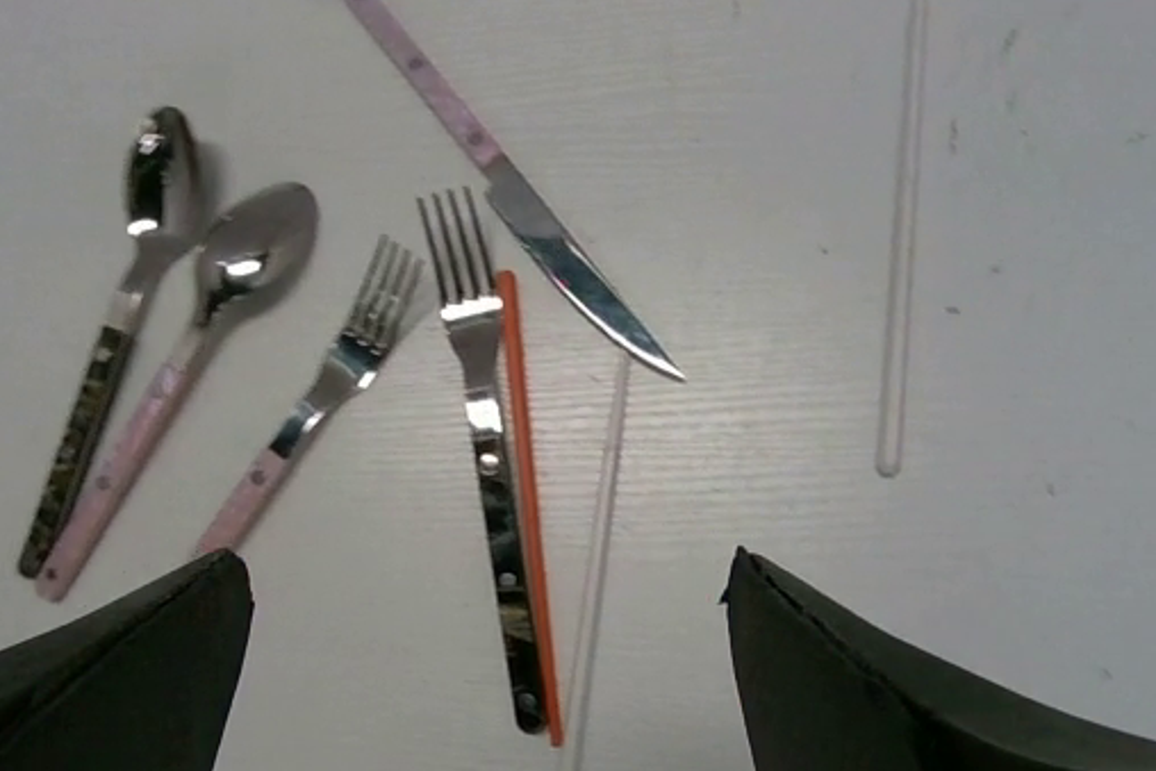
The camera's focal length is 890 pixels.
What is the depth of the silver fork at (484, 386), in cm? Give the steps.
Physical size ~ 21.4 cm
Endpoints: (448, 191), (545, 705)
Size in pixels = sqrt((545 - 448)**2 + (705 - 191)**2) = 523 px
Distance = focal length * physical size / size in pixels = 890 * 21.4 / 523 = 36.4 cm
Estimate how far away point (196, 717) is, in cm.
12.6
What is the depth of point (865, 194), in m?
0.34
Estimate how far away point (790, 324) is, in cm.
34.2
